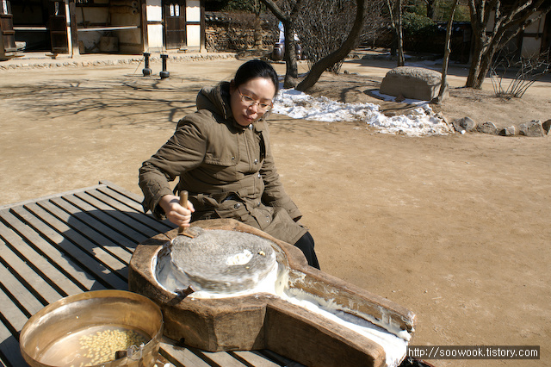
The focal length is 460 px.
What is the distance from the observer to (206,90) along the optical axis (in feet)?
7.75

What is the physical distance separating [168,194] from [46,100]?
777 centimetres

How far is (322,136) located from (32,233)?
4.75 meters

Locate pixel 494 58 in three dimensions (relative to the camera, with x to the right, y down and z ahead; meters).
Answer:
(8.40, -4.80, 17.69)

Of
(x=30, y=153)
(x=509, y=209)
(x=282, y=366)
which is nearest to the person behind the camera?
(x=282, y=366)

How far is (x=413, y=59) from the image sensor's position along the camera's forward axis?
749 inches

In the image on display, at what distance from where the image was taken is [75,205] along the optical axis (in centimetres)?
317

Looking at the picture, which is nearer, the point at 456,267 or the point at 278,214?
the point at 278,214

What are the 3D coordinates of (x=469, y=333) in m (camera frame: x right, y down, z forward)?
(1.04, 0.81, 2.48)

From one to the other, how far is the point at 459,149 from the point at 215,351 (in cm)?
554

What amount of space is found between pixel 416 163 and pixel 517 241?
218cm

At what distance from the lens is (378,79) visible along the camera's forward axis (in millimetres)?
11133

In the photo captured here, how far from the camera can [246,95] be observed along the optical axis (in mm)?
2191

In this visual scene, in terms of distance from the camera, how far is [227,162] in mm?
2297

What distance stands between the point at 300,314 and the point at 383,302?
356 mm

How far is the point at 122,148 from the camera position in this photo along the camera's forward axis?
5.70 meters

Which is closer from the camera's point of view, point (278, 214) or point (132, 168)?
point (278, 214)

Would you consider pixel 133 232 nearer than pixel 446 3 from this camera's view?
Yes

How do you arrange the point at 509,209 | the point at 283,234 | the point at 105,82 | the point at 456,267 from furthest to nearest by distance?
the point at 105,82 > the point at 509,209 > the point at 456,267 > the point at 283,234

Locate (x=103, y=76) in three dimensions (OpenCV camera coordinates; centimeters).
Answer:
(-453, -282, 1216)

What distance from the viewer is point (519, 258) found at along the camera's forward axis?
3350 mm

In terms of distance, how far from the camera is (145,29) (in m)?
17.1

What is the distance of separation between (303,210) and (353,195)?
651 mm
